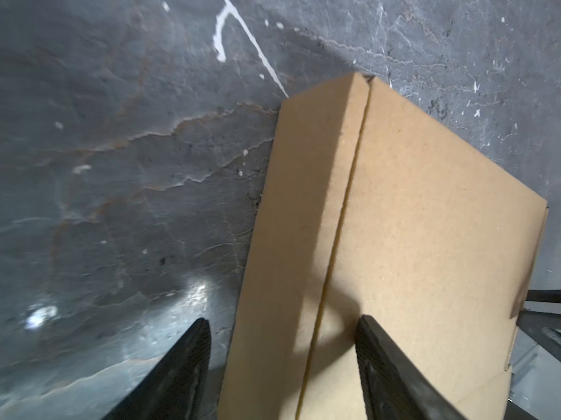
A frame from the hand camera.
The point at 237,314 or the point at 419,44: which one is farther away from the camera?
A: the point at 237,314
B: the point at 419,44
B: the point at 419,44
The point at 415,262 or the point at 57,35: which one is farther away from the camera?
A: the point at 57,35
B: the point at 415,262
B: the point at 415,262
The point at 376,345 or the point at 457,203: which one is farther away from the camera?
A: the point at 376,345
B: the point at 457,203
B: the point at 457,203
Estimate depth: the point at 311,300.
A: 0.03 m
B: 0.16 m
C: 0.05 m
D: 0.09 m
D: 0.09 m
